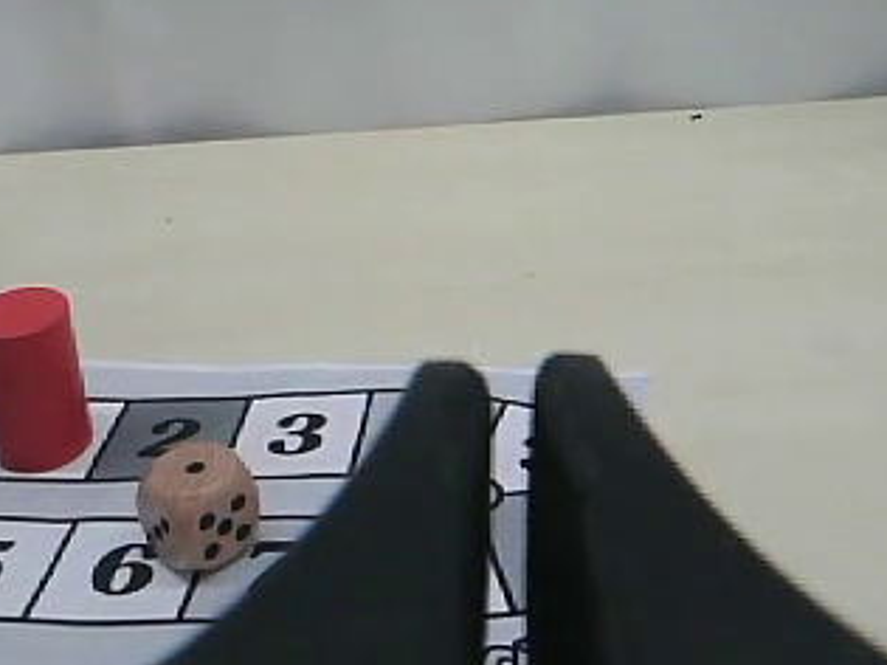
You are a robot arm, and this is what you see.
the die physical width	35 millimetres.
